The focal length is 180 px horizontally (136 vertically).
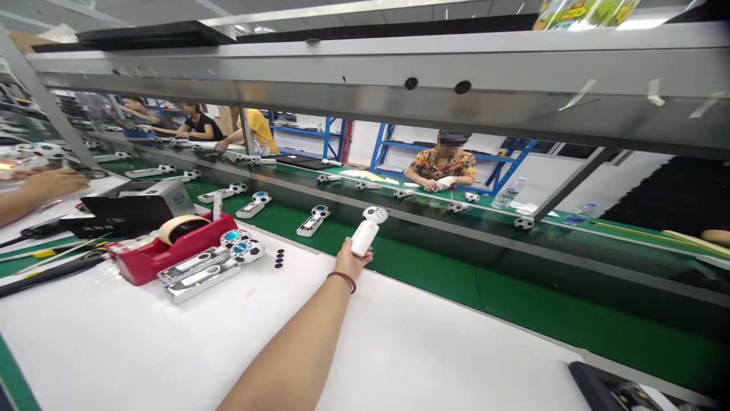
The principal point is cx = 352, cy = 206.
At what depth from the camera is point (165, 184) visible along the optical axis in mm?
470

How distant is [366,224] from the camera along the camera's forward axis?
0.439 meters

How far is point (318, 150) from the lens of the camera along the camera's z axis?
12.738 ft

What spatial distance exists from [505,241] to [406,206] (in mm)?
762

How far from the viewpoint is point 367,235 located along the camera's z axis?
1.392ft

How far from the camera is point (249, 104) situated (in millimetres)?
1223

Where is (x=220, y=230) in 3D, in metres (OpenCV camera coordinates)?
(-0.322, 0.078, 0.437)

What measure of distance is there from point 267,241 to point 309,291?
21.8cm

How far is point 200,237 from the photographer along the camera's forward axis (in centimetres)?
39.8

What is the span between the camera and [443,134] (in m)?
1.066

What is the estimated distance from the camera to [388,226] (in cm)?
147.0

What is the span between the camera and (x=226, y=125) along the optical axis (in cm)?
500.3

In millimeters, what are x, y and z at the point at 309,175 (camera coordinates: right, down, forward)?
(-346, -322, 1411)

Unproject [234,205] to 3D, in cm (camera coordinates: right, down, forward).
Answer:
(-49.3, -0.3, 74.5)
